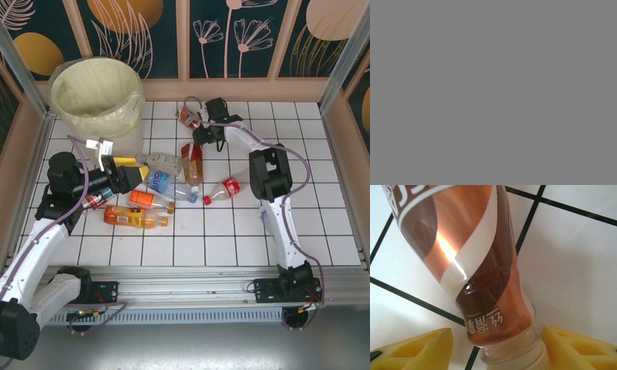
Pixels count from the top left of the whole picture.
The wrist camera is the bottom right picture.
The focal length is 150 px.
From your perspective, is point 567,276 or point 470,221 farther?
point 567,276

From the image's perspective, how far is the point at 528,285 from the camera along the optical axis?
100 millimetres

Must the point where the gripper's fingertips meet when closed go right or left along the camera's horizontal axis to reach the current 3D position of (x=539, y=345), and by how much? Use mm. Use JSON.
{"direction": "right", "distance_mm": 21}

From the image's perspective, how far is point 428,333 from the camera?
8.1 cm

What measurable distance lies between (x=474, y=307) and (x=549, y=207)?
3.45 inches

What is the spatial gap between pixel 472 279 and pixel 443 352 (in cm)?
4.6

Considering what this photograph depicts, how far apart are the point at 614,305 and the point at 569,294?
1.07 inches

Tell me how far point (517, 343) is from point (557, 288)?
4.7 cm

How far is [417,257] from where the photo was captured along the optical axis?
0.363 feet

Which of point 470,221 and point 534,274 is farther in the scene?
point 534,274

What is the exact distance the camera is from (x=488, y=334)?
69mm

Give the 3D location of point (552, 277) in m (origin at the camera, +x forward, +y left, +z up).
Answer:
(0.099, -0.039, 0.001)

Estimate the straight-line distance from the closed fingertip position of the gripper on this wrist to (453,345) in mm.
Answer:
29

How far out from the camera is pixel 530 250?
0.338 feet

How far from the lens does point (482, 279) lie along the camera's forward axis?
2.47 inches

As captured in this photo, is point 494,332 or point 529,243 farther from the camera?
point 529,243

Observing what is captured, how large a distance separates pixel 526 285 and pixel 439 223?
0.066m

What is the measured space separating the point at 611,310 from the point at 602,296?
10mm

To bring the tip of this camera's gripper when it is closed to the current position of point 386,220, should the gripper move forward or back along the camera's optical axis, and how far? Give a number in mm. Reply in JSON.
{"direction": "forward", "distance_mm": 24}

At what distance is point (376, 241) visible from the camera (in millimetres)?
116

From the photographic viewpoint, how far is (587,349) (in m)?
0.070

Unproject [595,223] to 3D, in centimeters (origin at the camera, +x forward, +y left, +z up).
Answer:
(10.1, -6.9, 3.8)

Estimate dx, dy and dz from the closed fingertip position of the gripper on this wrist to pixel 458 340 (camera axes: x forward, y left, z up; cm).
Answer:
(0.7, 2.5, -0.6)

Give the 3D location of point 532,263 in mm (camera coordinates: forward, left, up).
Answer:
(102, -26, 10)

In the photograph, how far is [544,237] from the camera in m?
0.103
